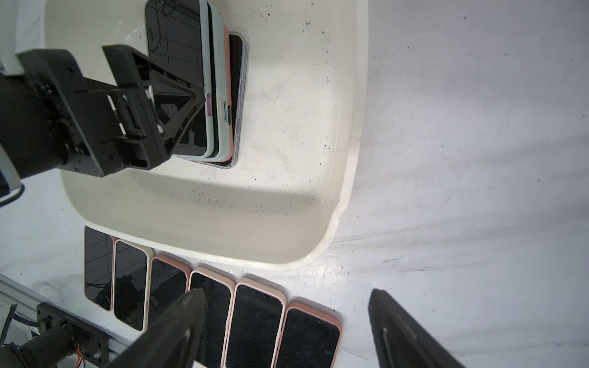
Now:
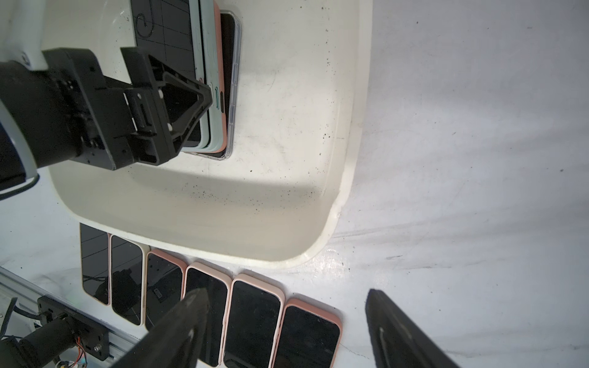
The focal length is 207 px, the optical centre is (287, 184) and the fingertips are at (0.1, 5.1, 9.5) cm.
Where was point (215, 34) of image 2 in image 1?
[224, 52]
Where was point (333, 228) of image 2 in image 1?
[334, 233]
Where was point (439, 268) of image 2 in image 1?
[432, 271]
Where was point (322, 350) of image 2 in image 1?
[322, 352]
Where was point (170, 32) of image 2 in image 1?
[178, 46]
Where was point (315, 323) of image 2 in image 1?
[316, 325]
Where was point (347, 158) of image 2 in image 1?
[347, 168]
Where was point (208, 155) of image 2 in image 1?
[214, 163]
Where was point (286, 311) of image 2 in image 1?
[288, 314]
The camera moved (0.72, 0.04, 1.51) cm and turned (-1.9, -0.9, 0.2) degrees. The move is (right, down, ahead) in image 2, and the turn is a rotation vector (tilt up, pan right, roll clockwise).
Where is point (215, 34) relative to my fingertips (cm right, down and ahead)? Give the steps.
Match in image 1: (224, 52)
Lens distortion: small
Corrected for the turn = (224, 52) rotated by (1.9, 0.9, -0.2) degrees = (226, 43)
Shift in x = 226 − 215 = 11 px
Pixels from centre = 226 − 287 = -61 px
Depth = (focal length × move right − pixels from centre × move ahead) ÷ shift = (207 × 0.72 − (-61) × 1.51) ÷ 11 = (149.04 − (-92.11)) ÷ 11 = 241.15 ÷ 11 = 21.9 cm
Right of the camera ≈ -7.6 cm
Down from the camera ≈ -14.9 cm
From the fingertips = (right, down, depth) − fingertips = (-7.6, -14.9, 21.9) − (0.1, 5.1, 9.5) = (-7.7, -20.0, 12.4) cm
Between the fingers? no
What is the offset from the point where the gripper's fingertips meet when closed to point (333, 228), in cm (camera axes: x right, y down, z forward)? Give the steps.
Match in image 1: (334, 233)
Lens distortion: small
Corrected for the turn = (334, 233) rotated by (1.9, 0.9, -0.2) degrees = (337, 226)
Shift in x = 337 − 333 = 4 px, too small to triangulate
Estimated depth ≈ 15.9 cm
Right of the camera ≈ 3.6 cm
Down from the camera ≈ 3.2 cm
From the fingertips = (right, down, depth) − fingertips = (3.6, 3.2, 15.9) − (0.1, 5.1, 9.5) = (3.5, -1.9, 6.4) cm
Between the fingers? no
